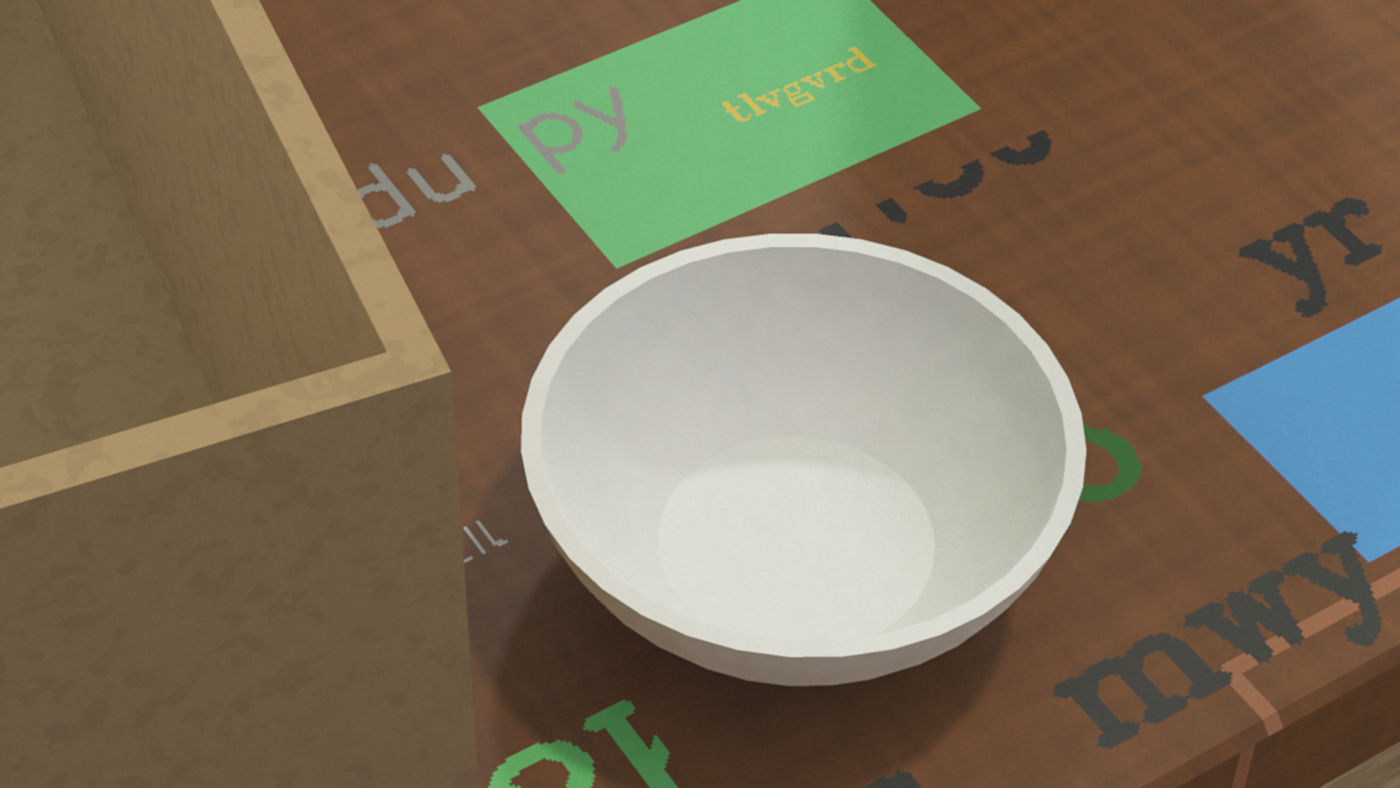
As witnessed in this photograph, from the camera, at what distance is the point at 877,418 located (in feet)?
1.63

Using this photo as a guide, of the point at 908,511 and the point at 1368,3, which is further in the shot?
the point at 1368,3

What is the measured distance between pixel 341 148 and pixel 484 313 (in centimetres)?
5.0

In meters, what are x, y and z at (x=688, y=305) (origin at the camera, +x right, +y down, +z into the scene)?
(-0.002, -0.014, 0.491)

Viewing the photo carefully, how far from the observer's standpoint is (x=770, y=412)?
49.8cm

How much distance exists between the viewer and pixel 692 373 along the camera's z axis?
494 millimetres

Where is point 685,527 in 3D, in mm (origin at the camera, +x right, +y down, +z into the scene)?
(-2, 21, 484)

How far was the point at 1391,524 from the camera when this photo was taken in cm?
49.2

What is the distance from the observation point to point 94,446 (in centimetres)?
34.0

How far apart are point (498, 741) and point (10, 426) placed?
0.338ft

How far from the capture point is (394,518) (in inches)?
14.28

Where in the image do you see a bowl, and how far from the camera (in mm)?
[802,456], 494 mm

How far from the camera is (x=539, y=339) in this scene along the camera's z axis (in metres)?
0.52

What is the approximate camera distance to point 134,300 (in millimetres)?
517

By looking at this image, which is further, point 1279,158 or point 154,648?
point 1279,158

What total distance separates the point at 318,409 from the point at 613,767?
0.424 feet

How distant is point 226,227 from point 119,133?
0.288 feet

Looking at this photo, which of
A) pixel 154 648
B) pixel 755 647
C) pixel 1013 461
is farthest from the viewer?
pixel 1013 461
